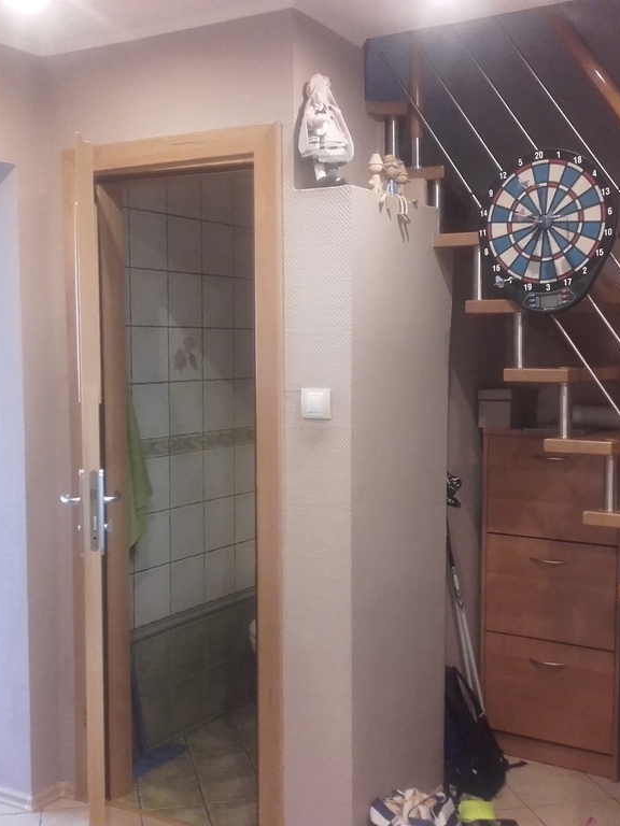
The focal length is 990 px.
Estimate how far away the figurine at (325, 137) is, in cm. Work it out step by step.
Opposite edges: (303, 87), (341, 183)
Physical size ≈ 28.1 cm
Size in pixels = sqrt((341 - 303)^2 + (183 - 87)^2) = 103 px
Depth = focal length * physical size / size in pixels = 990 * 28.1 / 103 = 270.1 cm
